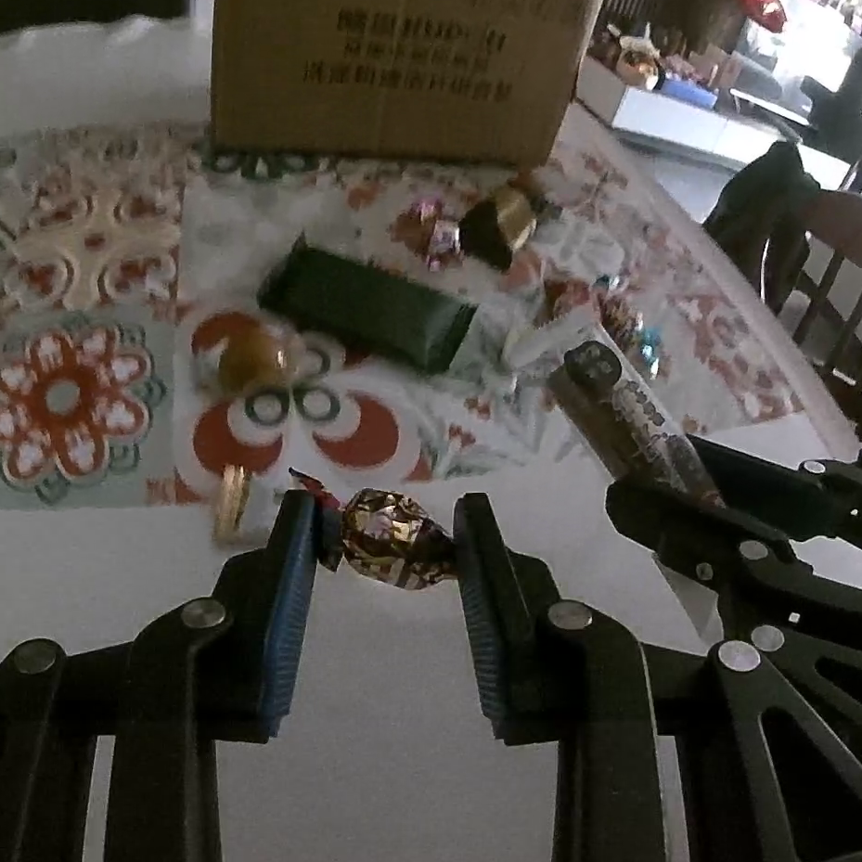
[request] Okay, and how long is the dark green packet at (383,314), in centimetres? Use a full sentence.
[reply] In the real world, the longest dimension of the dark green packet at (383,314) is about 8.7 cm.
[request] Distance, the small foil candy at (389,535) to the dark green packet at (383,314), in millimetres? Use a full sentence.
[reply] Measured point to point, the small foil candy at (389,535) and the dark green packet at (383,314) are 139 mm apart.
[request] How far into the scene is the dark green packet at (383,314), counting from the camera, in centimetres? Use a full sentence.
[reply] Along the camera's viewing axis, the dark green packet at (383,314) is 24.2 cm out.
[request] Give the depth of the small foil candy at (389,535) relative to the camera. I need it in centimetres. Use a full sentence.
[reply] Along the camera's viewing axis, the small foil candy at (389,535) is 11.5 cm out.
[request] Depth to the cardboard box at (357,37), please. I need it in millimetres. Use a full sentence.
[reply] In this image, the depth of the cardboard box at (357,37) is roughly 282 mm.
